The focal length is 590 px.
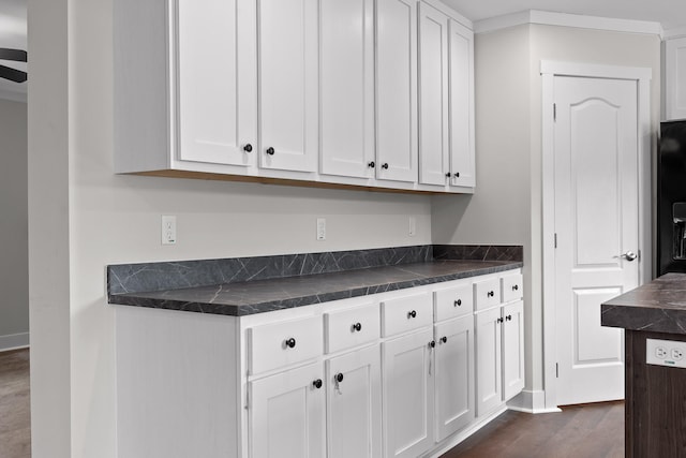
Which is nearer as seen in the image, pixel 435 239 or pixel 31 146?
pixel 31 146

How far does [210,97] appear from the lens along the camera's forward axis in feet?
6.82

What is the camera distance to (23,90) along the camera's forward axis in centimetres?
566

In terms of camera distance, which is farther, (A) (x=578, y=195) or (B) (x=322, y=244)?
(A) (x=578, y=195)

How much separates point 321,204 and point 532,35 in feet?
5.90

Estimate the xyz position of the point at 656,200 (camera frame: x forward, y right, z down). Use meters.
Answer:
(3.84, 2.03, -0.19)

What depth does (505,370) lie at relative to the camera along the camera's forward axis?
3.43 m

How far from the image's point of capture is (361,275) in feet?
9.44

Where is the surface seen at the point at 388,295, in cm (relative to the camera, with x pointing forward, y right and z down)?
(244, 19, 27)

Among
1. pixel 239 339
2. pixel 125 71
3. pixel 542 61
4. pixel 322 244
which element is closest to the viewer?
pixel 239 339

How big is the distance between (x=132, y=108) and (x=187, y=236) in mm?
553

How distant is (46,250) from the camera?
2074 mm

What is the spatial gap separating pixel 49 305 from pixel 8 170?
435cm

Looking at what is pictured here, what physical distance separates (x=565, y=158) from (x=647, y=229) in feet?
2.37

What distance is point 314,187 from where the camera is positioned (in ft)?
9.85

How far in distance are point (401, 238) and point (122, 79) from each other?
2.09 m

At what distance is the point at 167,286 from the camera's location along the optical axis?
89.8 inches

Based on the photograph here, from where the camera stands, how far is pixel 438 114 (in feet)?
11.4

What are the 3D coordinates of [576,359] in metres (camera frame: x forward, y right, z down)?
(3.77, 1.48, 0.83)

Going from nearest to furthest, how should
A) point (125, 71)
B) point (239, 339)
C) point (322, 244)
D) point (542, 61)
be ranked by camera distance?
point (239, 339) → point (125, 71) → point (322, 244) → point (542, 61)

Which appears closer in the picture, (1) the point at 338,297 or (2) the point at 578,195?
(1) the point at 338,297

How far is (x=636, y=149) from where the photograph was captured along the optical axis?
3822mm

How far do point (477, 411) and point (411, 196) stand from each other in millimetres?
1405
